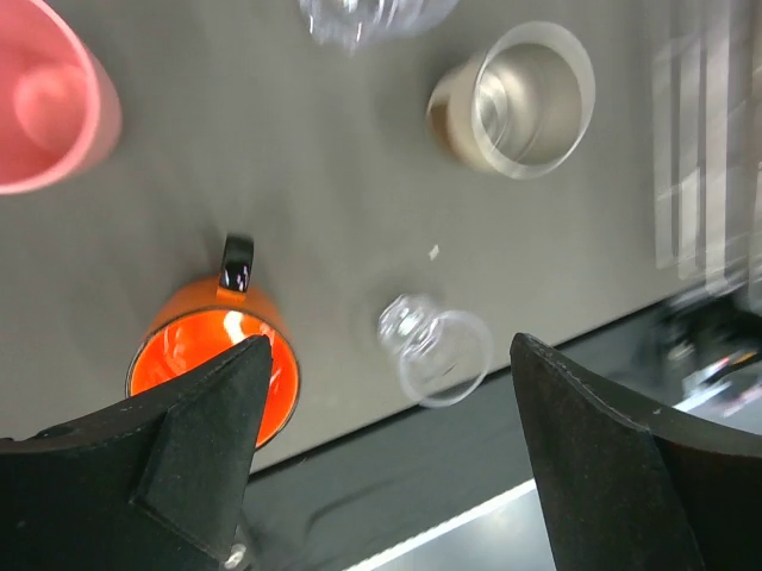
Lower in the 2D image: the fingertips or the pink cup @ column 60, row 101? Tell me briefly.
The fingertips are lower in the 2D image.
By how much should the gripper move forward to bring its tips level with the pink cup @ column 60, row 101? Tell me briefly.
The approach-axis offset between the TCP and the pink cup @ column 60, row 101 is 163 mm.
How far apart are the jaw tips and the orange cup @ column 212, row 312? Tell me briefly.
The orange cup @ column 212, row 312 sits 121 mm from the gripper's fingertips.
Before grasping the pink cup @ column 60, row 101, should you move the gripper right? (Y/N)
N
